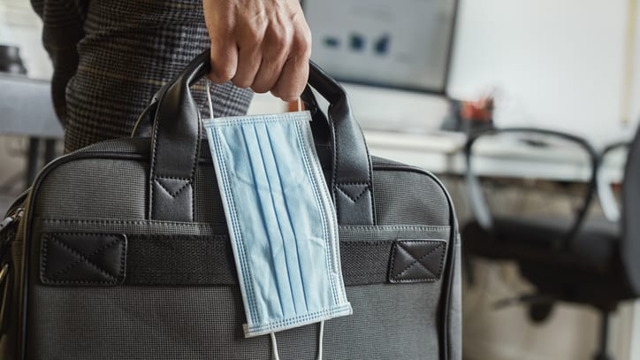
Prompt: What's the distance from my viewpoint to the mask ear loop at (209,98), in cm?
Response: 85.9 cm

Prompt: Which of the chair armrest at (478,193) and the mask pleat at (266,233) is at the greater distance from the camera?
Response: the chair armrest

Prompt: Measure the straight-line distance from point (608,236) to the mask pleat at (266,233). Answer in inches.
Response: 38.0 in

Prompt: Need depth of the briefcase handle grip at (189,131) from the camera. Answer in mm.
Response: 805 mm

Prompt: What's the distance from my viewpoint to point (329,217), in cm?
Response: 85.7 cm

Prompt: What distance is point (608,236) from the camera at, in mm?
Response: 1634 mm

